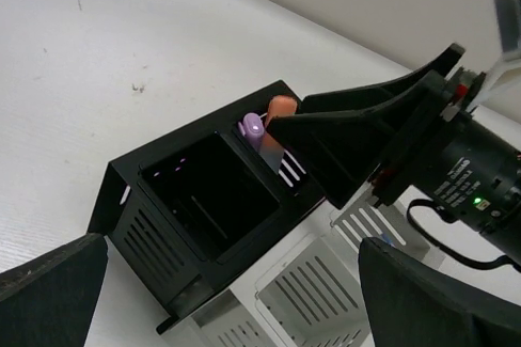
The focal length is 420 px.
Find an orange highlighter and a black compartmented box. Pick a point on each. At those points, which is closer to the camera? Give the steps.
Orange highlighter: at (282, 106), depth: about 33.6 cm
Black compartmented box: at (191, 205), depth: about 38.2 cm
Comparison: 33.6 < 38.2
Closer to the camera: orange highlighter
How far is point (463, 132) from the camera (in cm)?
24.1
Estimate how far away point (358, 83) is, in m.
0.664
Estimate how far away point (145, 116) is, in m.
0.455
